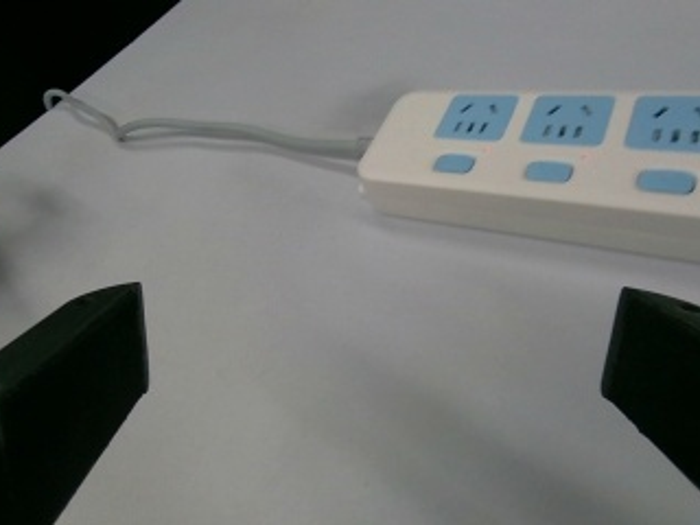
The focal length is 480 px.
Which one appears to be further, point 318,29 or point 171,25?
point 171,25

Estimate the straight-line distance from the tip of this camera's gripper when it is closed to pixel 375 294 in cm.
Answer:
11.7

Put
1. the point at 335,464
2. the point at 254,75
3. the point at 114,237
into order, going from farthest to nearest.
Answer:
the point at 254,75, the point at 114,237, the point at 335,464

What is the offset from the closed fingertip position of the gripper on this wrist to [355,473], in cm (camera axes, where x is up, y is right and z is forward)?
(-7.3, -0.1, 7.0)

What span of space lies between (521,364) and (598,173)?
0.083 metres

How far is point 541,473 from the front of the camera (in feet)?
0.536

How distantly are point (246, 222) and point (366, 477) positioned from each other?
170mm

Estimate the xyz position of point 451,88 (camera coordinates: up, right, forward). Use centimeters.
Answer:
(10.9, 6.3, 30.2)

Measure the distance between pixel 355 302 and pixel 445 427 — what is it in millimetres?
73

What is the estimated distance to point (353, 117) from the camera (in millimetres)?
319

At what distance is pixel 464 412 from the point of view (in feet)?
0.600

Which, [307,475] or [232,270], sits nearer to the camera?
[307,475]

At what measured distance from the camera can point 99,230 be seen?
339 millimetres

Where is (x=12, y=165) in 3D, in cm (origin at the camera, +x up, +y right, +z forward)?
(9.9, -34.4, 46.1)

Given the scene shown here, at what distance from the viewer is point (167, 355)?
0.816 ft

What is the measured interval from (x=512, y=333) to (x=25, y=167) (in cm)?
47.7

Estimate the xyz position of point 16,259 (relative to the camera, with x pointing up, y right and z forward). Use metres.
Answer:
(0.003, -0.261, 0.355)

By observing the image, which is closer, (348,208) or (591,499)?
(591,499)

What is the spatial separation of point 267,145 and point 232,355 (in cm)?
16.2

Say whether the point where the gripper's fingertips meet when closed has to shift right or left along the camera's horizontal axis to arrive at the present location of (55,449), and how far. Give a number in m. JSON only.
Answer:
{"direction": "left", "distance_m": 0.044}

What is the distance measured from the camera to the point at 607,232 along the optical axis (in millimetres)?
195

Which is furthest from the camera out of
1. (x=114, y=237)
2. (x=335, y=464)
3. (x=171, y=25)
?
(x=171, y=25)

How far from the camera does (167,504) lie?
0.656ft

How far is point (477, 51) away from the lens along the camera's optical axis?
1.029ft

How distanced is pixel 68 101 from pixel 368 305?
0.463m

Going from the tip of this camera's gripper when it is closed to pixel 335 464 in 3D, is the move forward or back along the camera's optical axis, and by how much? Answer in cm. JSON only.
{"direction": "forward", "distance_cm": 7.4}

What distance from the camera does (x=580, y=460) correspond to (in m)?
0.162
